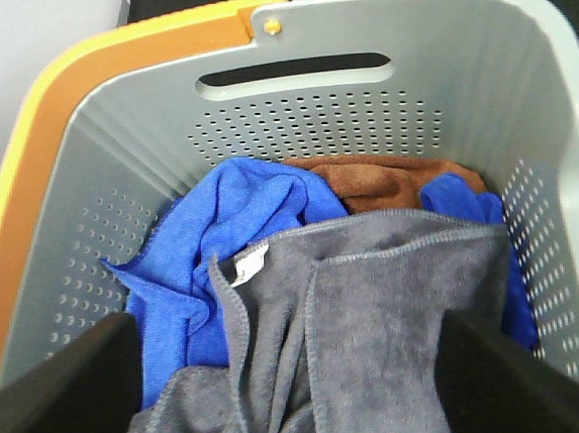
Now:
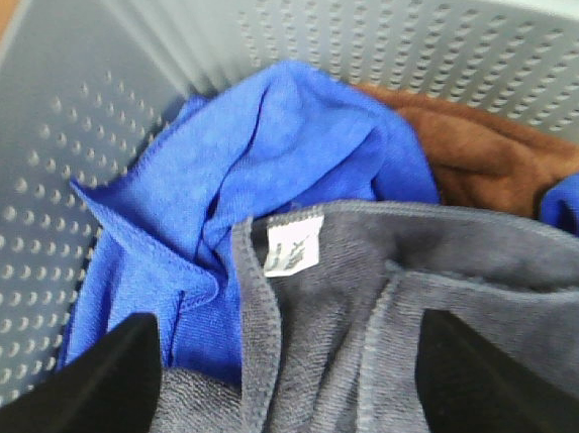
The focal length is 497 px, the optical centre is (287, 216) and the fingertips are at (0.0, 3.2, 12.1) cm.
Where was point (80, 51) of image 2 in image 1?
[94, 180]
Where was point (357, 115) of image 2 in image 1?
[280, 178]
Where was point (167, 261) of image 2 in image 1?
[170, 298]
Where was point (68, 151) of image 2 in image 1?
[97, 242]
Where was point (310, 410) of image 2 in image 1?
[275, 362]
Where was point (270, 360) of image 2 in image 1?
[243, 338]
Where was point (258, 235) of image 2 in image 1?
[228, 268]
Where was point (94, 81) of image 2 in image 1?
[106, 196]
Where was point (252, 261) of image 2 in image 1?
[221, 278]
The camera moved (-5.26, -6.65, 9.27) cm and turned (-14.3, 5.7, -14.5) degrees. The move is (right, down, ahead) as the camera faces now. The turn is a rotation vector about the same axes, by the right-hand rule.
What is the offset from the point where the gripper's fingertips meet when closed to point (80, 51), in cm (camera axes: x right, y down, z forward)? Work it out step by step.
Match in image 1: (94, 180)
Lens distortion: small
Corrected for the turn = (94, 180) rotated by (14.3, -5.7, 14.5) degrees = (54, -14)
Parallax in y = -14 - 51 = -65 px
Pixels from centre = -14 - 216 = -230 px
Depth = (focal length * move down - pixels from centre * move ahead) / parallax = (497 * (-6.65) - (-230) * 9.27) / (-65) = (-3305.05 - (-2132.1)) / (-65) = -1172.95 / (-65) = 18.0 cm
Right of the camera ≈ -7.4 cm
Down from the camera ≈ -5.8 cm
From the fingertips = (right, down, depth) - fingertips = (-7.4, -5.8, 18.0) - (0.0, 3.2, 12.1) = (-7.4, -9.0, 5.9) cm
Is that point where the fingertips would close? no
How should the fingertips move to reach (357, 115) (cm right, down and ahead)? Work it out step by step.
Match in image 1: (280, 178)
Lens distortion: small
Corrected for the turn = (280, 178) rotated by (14.3, -5.7, 14.5) degrees = (256, 42)
Parallax in x = 256 - 357 = -101 px
Pixels from centre = 256 - 287 = -31 px
Depth = (focal length * move right - pixels from centre * move ahead) / parallax = (497 * (-5.26) - (-31) * 9.27) / (-101) = (-2614.22 - (-287.37)) / (-101) = -2326.85 / (-101) = 23.0 cm
Right of the camera = (x - centre x) * depth / focal length = (357 - 287) * 23.0 / 497 = 3.2 cm
Down from the camera = (y - centre y) * depth / focal length = (115 - 216) * 23.0 / 497 = -4.7 cm
From the fingertips = (right, down, depth) - fingertips = (3.2, -4.7, 23.0) - (0.0, 3.2, 12.1) = (3.2, -7.9, 10.9) cm
Is that point where the fingertips would close? no
